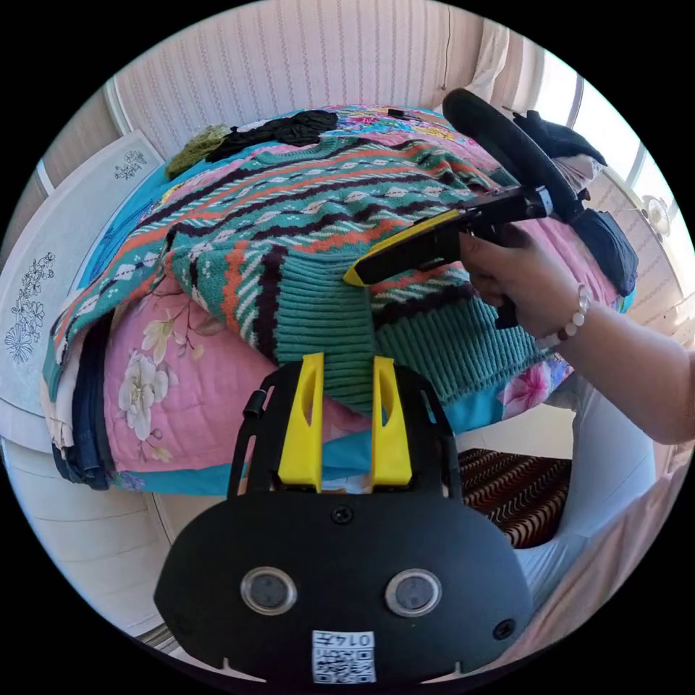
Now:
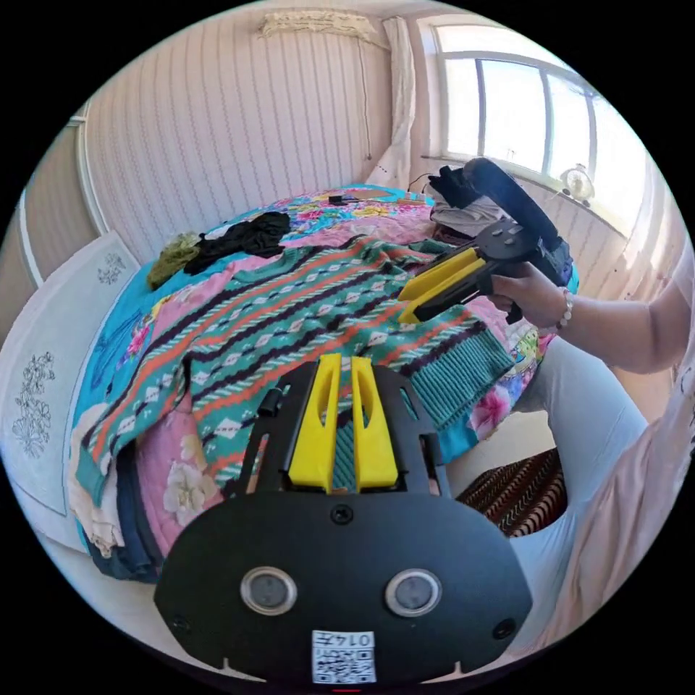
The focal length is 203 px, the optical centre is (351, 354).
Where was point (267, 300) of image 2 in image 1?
[286, 180]
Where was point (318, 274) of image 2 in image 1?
[357, 164]
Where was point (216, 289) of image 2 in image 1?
[232, 169]
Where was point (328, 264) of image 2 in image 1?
[373, 158]
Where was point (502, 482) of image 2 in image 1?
[493, 470]
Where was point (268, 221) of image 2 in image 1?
[310, 117]
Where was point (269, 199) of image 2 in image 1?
[319, 103]
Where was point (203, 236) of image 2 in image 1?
[235, 129]
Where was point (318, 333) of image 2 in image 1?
[341, 219]
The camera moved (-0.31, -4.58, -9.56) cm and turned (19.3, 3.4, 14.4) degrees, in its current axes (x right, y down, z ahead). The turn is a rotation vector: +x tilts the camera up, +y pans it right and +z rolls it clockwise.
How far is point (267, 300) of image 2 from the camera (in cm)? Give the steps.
Same point in image 1: (286, 180)
Lens distortion: too large to triangulate
Depth by eye ≈ 47.3 cm
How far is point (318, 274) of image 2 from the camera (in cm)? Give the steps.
Same point in image 1: (357, 164)
Lens distortion: too large to triangulate
Depth by eye ≈ 51.6 cm
